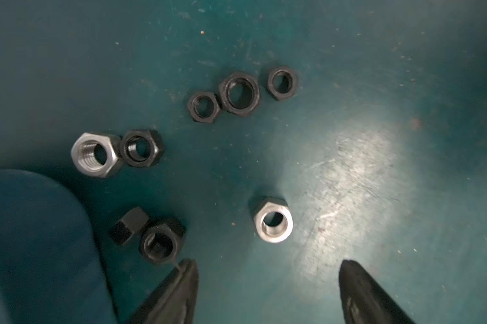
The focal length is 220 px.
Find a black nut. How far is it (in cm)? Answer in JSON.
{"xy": [134, 159], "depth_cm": 12.7}
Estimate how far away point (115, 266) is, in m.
0.142
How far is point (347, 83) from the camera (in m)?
0.137
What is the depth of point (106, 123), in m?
0.130
